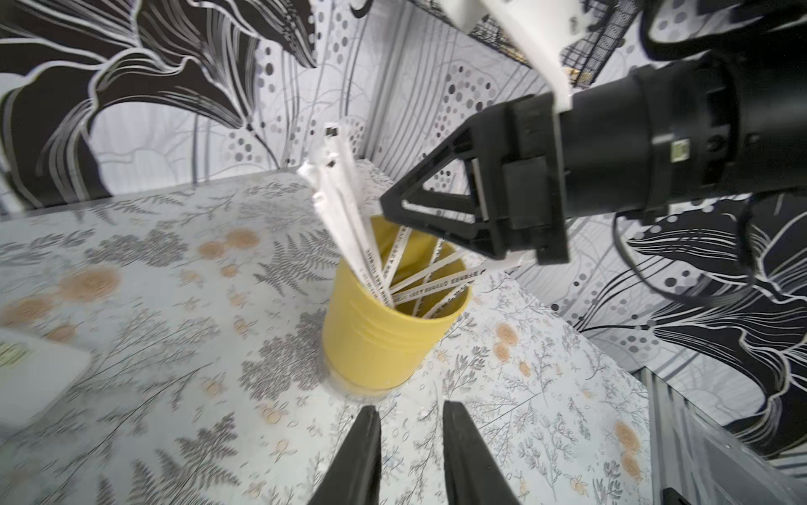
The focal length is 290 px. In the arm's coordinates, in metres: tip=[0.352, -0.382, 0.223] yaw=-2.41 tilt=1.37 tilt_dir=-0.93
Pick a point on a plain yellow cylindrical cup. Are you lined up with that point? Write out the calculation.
Plain yellow cylindrical cup: at (376, 342)
Where the gripper would land if lowered vertically: below the image
Offset right in the image ≈ 0.011 m
Offset up in the image ≈ 0.089 m
Image right, in the arm's axes = (cos(yaw), sin(yaw)) = (cos(-2.41), sin(-2.41)) = (-0.744, -0.668)
Image up, in the arm's axes = (-sin(yaw), cos(yaw)) = (0.668, -0.744)
Move = offset right · image right + offset up · image up = 0.011 · (-0.744, -0.668) + 0.089 · (0.668, -0.744) = (0.051, -0.074) m
Target = tip + move = (0.352, -0.382) + (0.051, -0.074) = (0.403, -0.456) m
Length of the move = √(0.051² + (-0.074)²) = 0.090 m
Lined up (within 0.02 m)? 0.090 ≥ 0.02, so no
